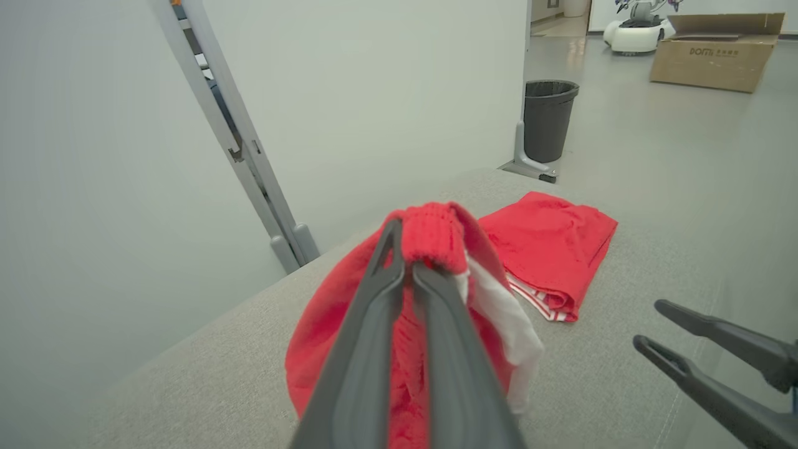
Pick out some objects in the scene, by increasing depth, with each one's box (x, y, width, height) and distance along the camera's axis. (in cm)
- folded red cloth: [479, 192, 138, 130], 43.7 cm
- black trash can: [524, 80, 55, 83], 123.6 cm
- white robot base: [603, 19, 72, 35], 245.1 cm

